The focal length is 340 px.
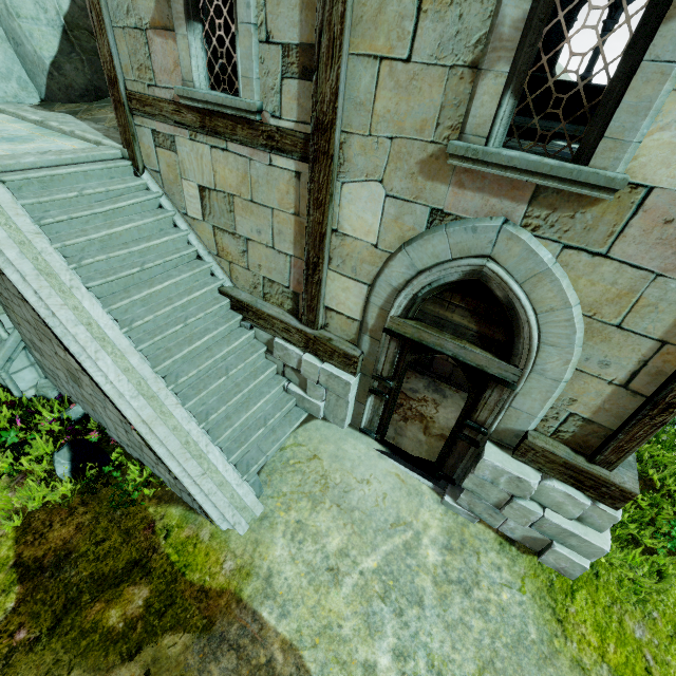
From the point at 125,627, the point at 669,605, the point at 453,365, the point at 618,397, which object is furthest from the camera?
the point at 453,365

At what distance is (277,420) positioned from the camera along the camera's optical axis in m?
6.07

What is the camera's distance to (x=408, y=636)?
4.15 m

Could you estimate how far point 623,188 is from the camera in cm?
273

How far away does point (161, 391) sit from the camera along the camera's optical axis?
15.8 feet

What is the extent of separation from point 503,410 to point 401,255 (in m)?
2.36

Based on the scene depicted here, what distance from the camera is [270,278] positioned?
565 centimetres

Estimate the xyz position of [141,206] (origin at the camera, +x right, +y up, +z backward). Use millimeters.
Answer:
(-3404, 2272, -5840)

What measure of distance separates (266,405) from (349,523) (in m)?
2.36

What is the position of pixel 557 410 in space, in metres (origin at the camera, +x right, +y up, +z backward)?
(2.65, -0.87, -4.09)

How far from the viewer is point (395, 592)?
177 inches

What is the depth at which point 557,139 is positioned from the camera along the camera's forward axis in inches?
255

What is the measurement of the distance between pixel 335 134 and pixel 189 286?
364 centimetres

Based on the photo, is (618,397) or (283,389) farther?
(283,389)

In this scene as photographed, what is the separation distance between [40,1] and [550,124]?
12143 millimetres

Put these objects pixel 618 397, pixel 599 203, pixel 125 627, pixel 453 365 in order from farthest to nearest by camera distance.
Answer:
pixel 453 365 > pixel 125 627 > pixel 618 397 > pixel 599 203

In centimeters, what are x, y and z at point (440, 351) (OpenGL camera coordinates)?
(134, -17, -440)

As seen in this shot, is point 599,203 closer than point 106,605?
Yes

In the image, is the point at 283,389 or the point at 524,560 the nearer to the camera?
the point at 524,560

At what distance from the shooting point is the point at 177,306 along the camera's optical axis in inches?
220

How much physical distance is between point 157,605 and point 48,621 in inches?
46.3

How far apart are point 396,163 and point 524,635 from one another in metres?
5.95

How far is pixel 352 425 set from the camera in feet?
20.6
